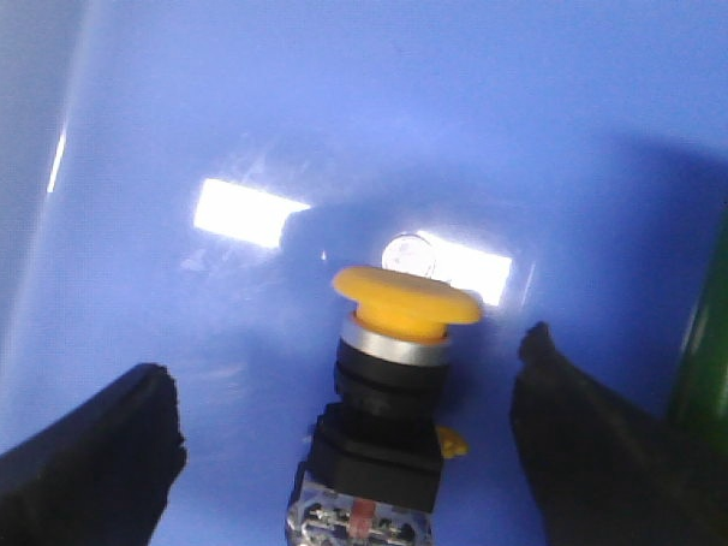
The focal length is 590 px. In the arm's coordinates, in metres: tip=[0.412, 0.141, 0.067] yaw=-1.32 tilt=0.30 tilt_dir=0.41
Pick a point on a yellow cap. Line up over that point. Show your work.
Yellow cap: at (406, 307)
Spot straight below the gripper: (345, 396)
Error right in the image: about 0.014 m
Error up in the image: about 0.022 m
Image right, in the arm's axes = (cos(yaw), sin(yaw)) = (cos(-1.32), sin(-1.32)) = (0.248, -0.969)
Image up, in the arm's axes = (-sin(yaw), cos(yaw)) = (0.969, 0.248)
Move = error right * image right + error up * image up = 0.014 * (0.248, -0.969) + 0.022 * (0.969, 0.248) = (0.025, -0.008) m
Goal = tip + move = (0.412, 0.141) + (0.025, -0.008) = (0.437, 0.133) m
Length of the move = sqrt(0.025^2 + (-0.008)^2) = 0.026 m
Lined up before moving (within 0.02 m)? 0.026 >= 0.02, so no
